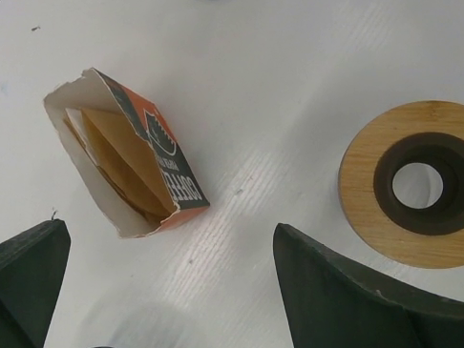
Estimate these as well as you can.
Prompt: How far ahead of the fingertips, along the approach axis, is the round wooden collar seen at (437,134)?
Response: 8 centimeters

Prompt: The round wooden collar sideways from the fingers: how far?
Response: 15 centimeters to the right

